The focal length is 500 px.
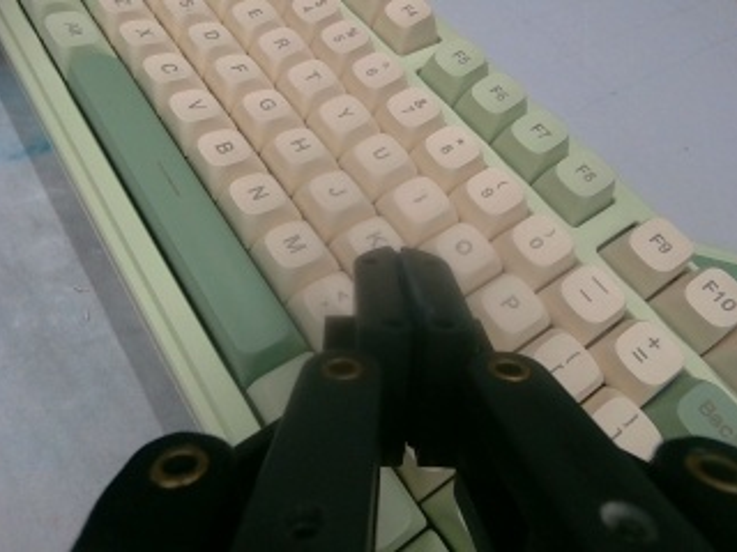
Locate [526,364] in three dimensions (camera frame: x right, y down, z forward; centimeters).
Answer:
(2.3, 1.3, 7.4)

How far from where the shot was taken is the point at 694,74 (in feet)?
0.841

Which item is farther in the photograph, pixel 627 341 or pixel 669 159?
pixel 669 159

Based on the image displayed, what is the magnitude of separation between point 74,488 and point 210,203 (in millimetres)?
77

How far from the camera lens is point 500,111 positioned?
6.14 inches

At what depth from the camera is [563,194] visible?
146mm

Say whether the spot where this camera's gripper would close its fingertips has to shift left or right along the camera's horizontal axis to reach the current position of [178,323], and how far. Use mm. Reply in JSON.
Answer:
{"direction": "left", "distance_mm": 52}

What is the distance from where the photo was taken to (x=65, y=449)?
0.120 m

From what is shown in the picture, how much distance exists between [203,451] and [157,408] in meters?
0.078

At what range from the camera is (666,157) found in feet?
0.716

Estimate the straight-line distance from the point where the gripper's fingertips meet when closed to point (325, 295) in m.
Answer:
0.019

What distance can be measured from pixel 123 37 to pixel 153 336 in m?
0.100

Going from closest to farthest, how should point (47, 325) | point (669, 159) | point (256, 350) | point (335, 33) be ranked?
point (256, 350) < point (47, 325) < point (335, 33) < point (669, 159)

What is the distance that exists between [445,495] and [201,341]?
6.6cm

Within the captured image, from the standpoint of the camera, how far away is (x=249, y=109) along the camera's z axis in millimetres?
149

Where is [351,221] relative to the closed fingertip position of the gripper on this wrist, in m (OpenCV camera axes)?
(-0.011, -0.021, 0.022)

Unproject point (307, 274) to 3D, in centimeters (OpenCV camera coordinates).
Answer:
(-1.5, 0.0, 12.4)

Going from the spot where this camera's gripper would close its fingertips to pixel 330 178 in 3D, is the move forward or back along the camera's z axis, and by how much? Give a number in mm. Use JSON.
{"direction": "forward", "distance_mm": 27}

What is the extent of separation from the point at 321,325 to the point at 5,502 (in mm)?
84

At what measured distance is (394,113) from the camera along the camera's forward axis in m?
0.153

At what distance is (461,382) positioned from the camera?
7.6 centimetres

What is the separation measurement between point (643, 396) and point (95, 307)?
0.146 m

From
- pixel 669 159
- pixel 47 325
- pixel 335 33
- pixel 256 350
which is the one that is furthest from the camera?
pixel 669 159

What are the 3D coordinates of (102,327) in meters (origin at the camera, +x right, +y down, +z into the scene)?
(-0.074, 0.014, 0.138)

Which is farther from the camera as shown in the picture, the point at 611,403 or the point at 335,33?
the point at 335,33

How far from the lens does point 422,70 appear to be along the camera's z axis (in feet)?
0.560

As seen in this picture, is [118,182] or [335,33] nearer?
[118,182]
